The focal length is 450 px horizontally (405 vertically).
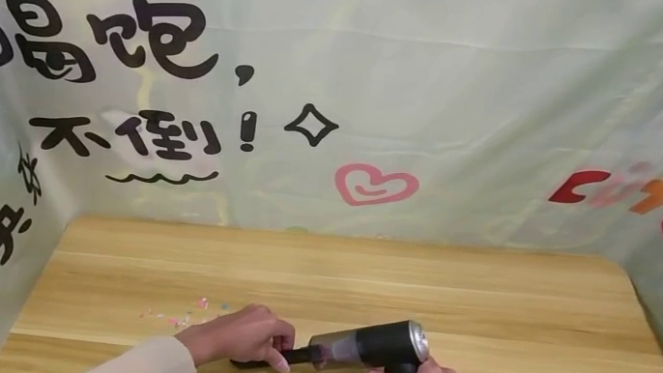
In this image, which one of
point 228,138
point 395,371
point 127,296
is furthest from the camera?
point 127,296

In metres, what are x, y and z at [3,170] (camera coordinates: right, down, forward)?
(-0.420, -0.024, 0.523)

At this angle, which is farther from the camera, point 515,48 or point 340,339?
point 340,339

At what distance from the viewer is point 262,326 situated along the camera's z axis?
0.58 m

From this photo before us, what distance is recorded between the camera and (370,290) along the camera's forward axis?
78.3 centimetres

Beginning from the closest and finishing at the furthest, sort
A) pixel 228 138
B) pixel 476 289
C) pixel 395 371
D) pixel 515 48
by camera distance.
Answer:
pixel 515 48
pixel 395 371
pixel 228 138
pixel 476 289

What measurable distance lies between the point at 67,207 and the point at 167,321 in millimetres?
316

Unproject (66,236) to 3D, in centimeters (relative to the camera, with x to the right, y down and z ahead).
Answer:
(-49.7, 10.5, 78.3)

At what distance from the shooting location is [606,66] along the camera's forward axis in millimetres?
545

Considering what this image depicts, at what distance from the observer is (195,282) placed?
2.451ft

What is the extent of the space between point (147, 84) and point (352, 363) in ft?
1.58

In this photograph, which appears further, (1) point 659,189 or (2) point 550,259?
(2) point 550,259

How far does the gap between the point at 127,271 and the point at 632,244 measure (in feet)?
2.79

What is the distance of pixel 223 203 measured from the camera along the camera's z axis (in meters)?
0.78

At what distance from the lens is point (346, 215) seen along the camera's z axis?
0.80m

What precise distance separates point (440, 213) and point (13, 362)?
2.370 feet

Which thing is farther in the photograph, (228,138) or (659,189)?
(659,189)

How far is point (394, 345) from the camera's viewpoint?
556mm

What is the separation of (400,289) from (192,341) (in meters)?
0.40

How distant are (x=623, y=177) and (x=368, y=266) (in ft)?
1.29

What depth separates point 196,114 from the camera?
0.59 meters

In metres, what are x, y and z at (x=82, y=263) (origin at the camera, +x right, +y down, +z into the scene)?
(-0.444, 0.152, 0.746)

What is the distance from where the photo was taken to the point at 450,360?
28.37 inches
